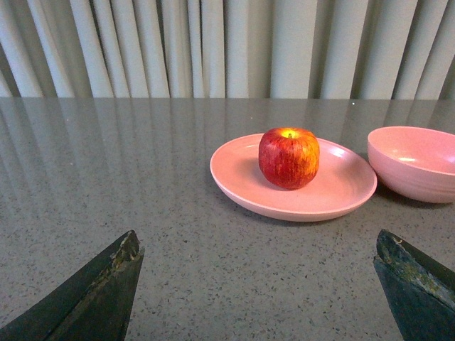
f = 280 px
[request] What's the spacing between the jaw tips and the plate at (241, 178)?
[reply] Around 25.2 centimeters.
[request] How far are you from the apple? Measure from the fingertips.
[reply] Around 20.5 centimeters.
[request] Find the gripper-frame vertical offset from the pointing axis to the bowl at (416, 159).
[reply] Down by 10.5 centimeters.
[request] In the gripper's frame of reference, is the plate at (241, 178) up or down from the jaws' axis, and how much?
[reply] Down by 11.1 centimeters.
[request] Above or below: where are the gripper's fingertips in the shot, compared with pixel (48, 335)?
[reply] Above.
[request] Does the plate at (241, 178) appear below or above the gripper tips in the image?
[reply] Above.
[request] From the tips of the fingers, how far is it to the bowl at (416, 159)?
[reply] Around 38.1 centimeters.
